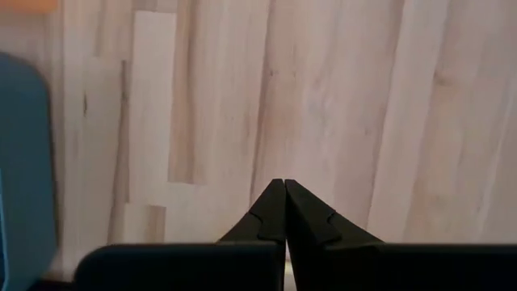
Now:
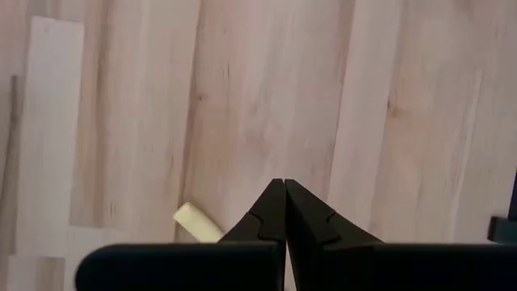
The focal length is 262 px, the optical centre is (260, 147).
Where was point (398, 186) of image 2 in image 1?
[442, 148]
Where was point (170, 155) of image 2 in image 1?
[247, 123]
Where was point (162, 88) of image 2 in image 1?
[240, 67]
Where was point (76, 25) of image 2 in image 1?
[170, 15]
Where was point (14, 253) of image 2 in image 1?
[128, 201]
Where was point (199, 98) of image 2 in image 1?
[271, 74]
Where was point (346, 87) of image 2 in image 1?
[398, 61]
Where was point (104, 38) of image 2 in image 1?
[192, 26]
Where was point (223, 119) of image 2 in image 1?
[290, 91]
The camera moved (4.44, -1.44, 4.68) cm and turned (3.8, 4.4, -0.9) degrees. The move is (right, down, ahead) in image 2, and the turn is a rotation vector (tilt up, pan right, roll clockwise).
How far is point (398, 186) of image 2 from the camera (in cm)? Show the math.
Match in image 1: (442, 148)
Lens distortion: small
With the camera's turn undone = (442, 148) rotated by (-3.8, -4.4, 0.9) degrees = (414, 168)
Disparity in y = 168 - 186 = -18 px
Pixels from centre = 168 - 147 = 21 px
Depth = (focal length * move down - pixels from centre * move ahead) / disparity = (262 * (-1.44) - 21 * 4.68) / (-18) = (-377.28 - 98.28) / (-18) = -475.56 / (-18) = 26.4 cm
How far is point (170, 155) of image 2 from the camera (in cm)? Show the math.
Match in image 1: (247, 123)
Lens distortion: small
With the camera's turn undone = (247, 123) rotated by (-3.8, -4.4, 0.9) degrees = (227, 140)
Disparity in x = 227 - 170 = 57 px
Pixels from centre = 227 - 260 = -33 px
Depth = (focal length * move right - pixels from centre * move ahead) / disparity = (262 * 4.44 - (-33) * 4.68) / 57 = (1163.28 - (-154.44)) / 57 = 1317.72 / 57 = 23.1 cm
